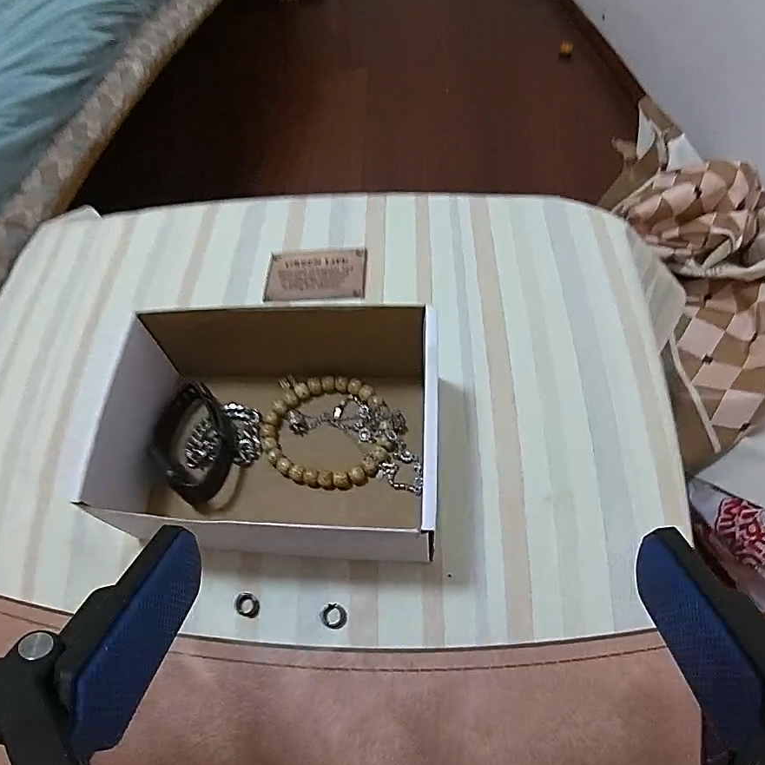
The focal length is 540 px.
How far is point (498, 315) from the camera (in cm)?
36.2
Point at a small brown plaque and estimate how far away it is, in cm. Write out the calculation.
Location: (332, 273)
Edge pixels: (267, 276), (365, 273)
Apparent size = sqrt((365 - 267)^2 + (276 - 273)^2) = 98 px
Physical size: about 7.4 cm
Depth = focal length * physical size / apparent size = 540 * 7.4 / 98 = 40.8 cm
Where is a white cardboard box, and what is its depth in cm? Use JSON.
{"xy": [240, 351], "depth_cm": 31.5}
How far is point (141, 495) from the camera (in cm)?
28.6
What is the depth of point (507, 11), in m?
1.648
